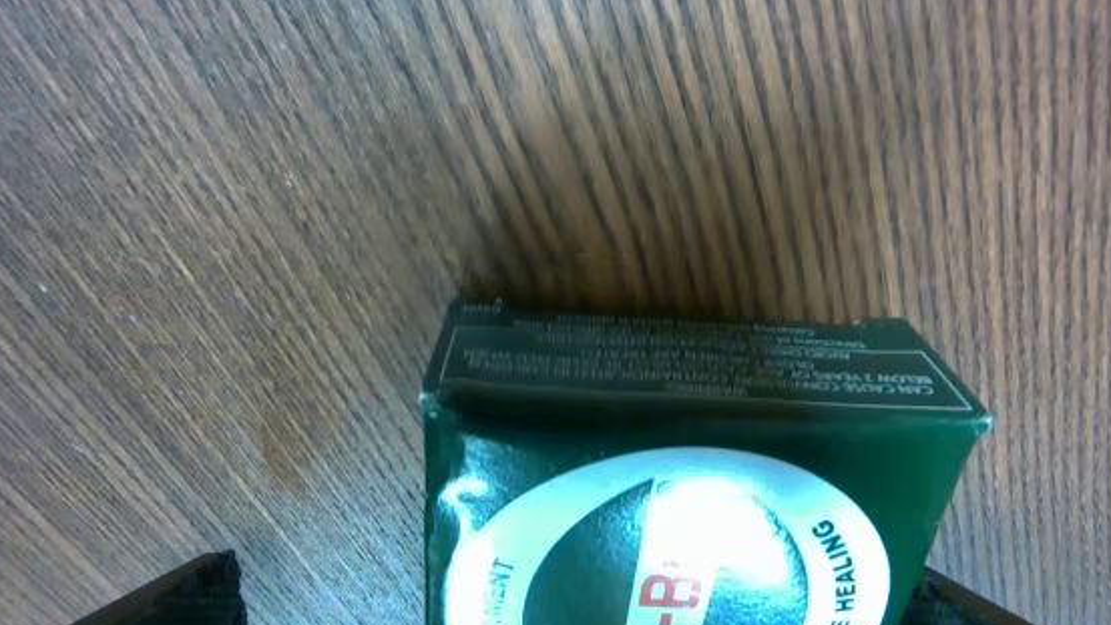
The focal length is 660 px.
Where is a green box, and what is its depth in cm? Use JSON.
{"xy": [694, 469], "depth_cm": 7.1}
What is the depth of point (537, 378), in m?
0.073
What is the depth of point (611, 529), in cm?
7.4
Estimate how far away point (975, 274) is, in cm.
9.1
